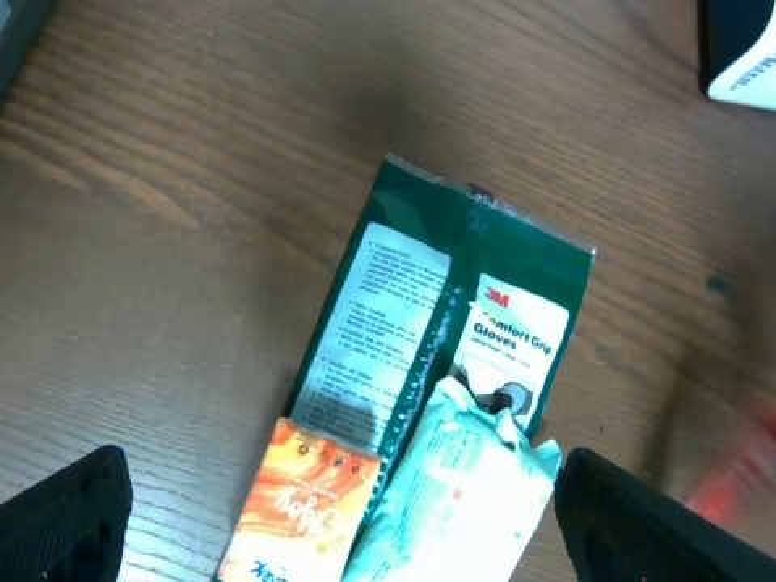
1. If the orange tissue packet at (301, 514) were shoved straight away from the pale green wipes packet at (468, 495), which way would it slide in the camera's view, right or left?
left
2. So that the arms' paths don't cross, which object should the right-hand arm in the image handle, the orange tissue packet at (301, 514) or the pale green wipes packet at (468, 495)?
the pale green wipes packet
